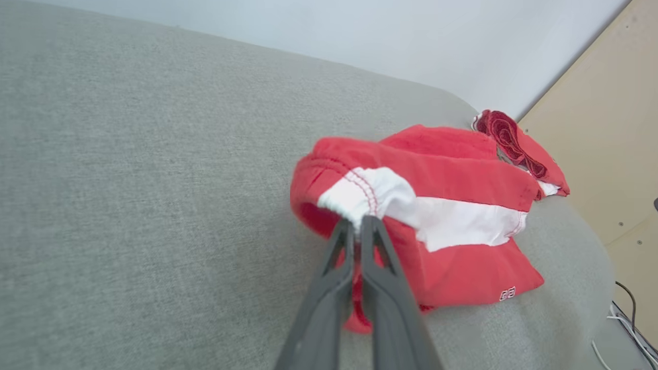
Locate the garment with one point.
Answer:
(445, 190)

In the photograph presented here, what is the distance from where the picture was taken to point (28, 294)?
0.127 m

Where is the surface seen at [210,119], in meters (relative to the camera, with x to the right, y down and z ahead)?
(-0.084, -0.047, 0.236)

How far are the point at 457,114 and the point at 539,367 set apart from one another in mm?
393

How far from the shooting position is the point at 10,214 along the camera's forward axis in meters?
0.142

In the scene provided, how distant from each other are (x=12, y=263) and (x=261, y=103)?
19.3 centimetres

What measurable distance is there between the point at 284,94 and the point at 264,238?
0.547 ft

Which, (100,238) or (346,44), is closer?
(100,238)

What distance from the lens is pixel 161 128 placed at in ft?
0.691

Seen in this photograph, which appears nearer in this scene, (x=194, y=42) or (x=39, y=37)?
(x=39, y=37)

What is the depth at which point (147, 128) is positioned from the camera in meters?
0.206

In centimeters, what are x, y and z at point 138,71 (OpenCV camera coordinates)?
(-13.8, -8.3, 24.2)

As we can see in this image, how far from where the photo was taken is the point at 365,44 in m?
0.706

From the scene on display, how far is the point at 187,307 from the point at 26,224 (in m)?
0.077

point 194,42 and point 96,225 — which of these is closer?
point 96,225

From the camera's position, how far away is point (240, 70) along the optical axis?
1.011ft

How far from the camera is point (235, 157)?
0.727ft

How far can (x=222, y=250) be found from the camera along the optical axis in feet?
0.573
